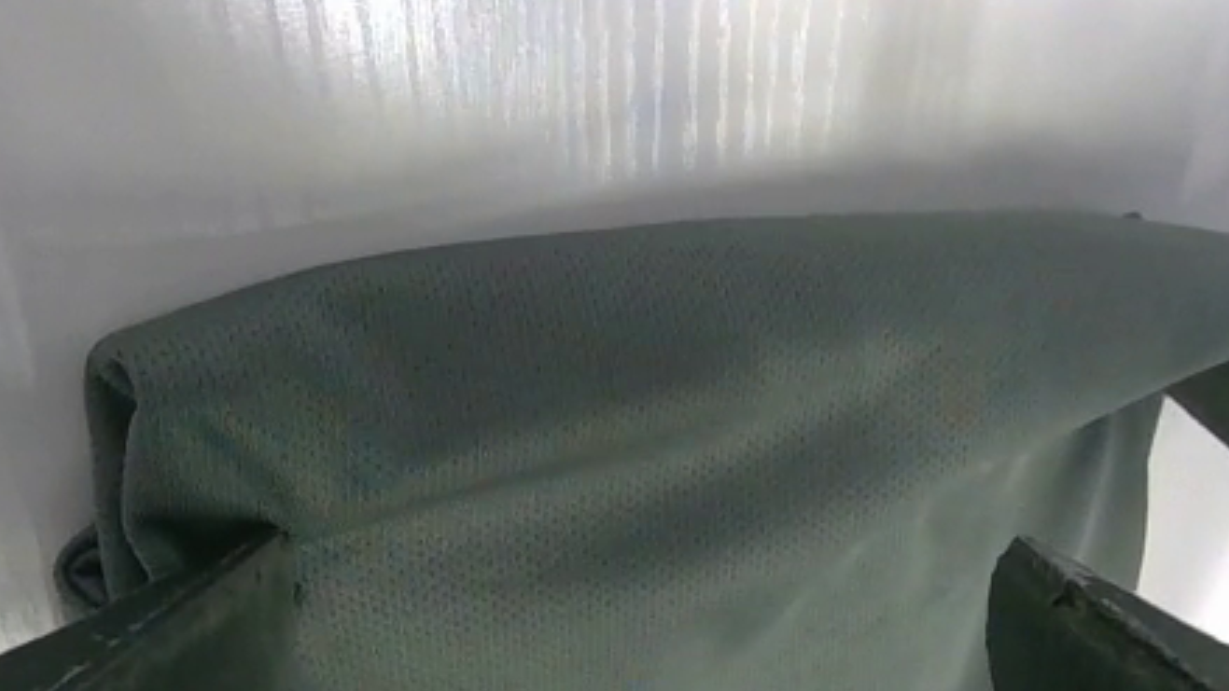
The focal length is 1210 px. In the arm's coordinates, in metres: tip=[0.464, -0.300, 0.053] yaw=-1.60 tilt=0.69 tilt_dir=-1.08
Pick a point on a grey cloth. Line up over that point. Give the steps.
Grey cloth: pixel (650, 460)
Spot straight below the gripper: (563, 514)
Gap right in the image ≈ 0.013 m
Gap up in the image ≈ 0.004 m
Image right, in the arm's axes = (cos(yaw), sin(yaw)) = (cos(-1.60), sin(-1.60)) = (-0.029, -1.000)
Image up, in the arm's axes = (-sin(yaw), cos(yaw)) = (1.000, -0.029)
Move = gap right × image right + gap up × image up = 0.013 × (-0.029, -1.000) + 0.004 × (1.000, -0.029) = (0.004, -0.013) m
Target = tip + move = (0.464, -0.300) + (0.004, -0.013) = (0.468, -0.313) m
Distance to move = √(0.004² + (-0.013)²) = 0.014 m
Lined up already (within 0.02 m)? 0.014 < 0.02, so yes
